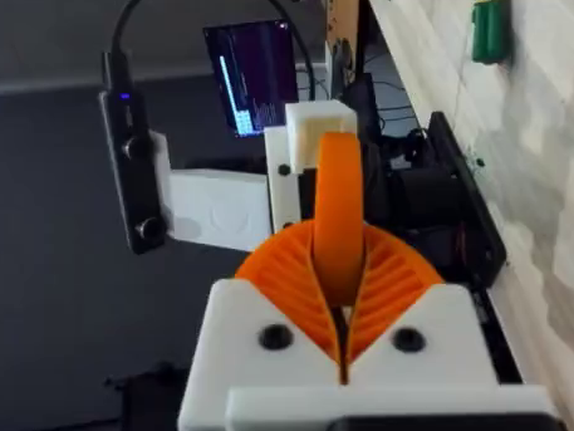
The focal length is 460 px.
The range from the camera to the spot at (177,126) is three hundred thirty-seven centimetres.
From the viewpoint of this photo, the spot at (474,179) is forty-four centimetres away.
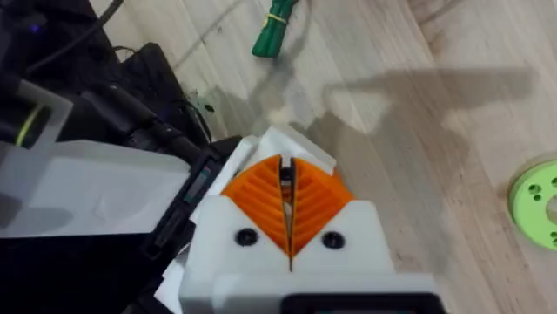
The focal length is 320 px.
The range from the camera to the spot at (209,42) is forty centimetres.
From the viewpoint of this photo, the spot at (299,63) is thirty-seven centimetres away.
